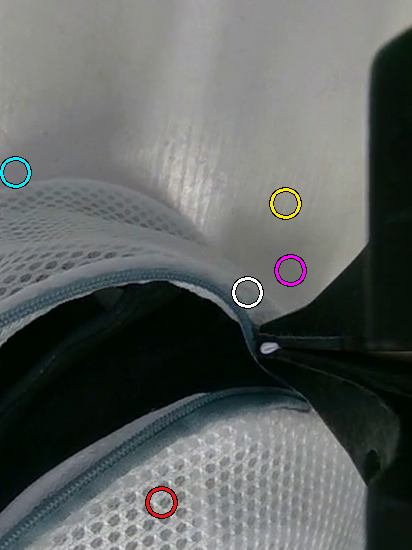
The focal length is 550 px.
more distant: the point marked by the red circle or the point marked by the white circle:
the point marked by the white circle
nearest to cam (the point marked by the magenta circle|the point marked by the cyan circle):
the point marked by the cyan circle
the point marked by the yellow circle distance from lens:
27.3 centimeters
